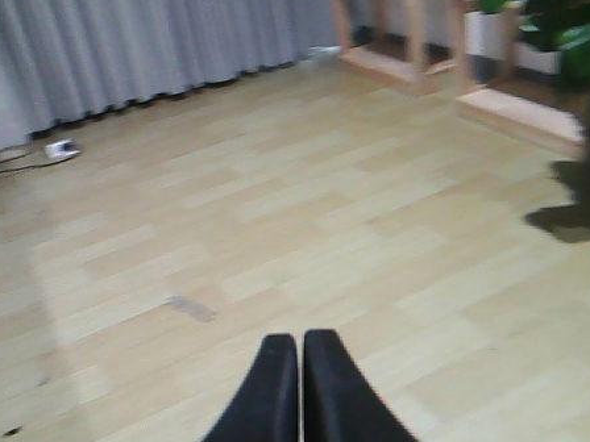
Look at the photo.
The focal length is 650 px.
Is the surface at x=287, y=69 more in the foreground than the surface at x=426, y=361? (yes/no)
no
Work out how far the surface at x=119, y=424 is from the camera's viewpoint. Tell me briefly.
4.6 feet or so.
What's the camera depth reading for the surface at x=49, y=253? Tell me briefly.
It's roughly 6.9 feet from the lens.
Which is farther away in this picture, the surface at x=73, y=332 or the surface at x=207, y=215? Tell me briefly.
The surface at x=207, y=215 is deeper.
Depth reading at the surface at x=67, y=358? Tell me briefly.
The camera is 5.3 feet from the surface at x=67, y=358.
